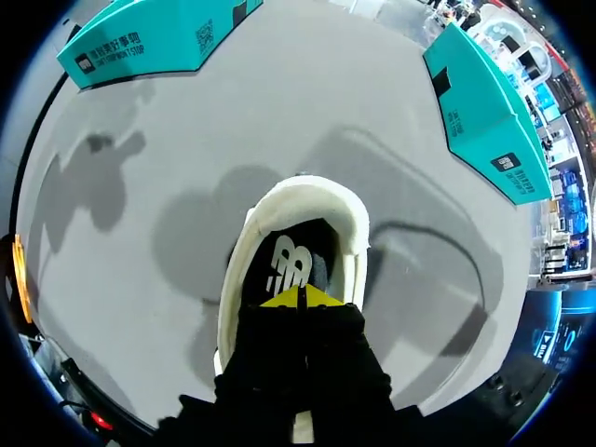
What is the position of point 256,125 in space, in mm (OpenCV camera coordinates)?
(-49, -97, 195)

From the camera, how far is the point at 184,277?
0.162 m

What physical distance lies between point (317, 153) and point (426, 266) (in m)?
0.194

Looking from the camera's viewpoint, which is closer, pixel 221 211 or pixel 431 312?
pixel 221 211

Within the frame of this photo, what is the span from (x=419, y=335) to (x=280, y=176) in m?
0.271

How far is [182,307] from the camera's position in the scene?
6.19 inches

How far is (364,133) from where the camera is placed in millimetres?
216

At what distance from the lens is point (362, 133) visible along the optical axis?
21.6cm

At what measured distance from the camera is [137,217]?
0.521 ft

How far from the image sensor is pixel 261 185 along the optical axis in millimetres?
187

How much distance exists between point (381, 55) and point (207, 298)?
1.491 ft

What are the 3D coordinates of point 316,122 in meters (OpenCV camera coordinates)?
(0.016, -0.105, 0.207)

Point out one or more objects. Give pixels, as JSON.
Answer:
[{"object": "insole", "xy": [290, 263]}]

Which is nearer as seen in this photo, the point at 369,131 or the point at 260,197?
the point at 260,197

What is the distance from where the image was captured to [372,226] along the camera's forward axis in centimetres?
20.2

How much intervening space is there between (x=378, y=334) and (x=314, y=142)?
9.13 inches

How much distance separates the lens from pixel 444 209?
8.90 inches
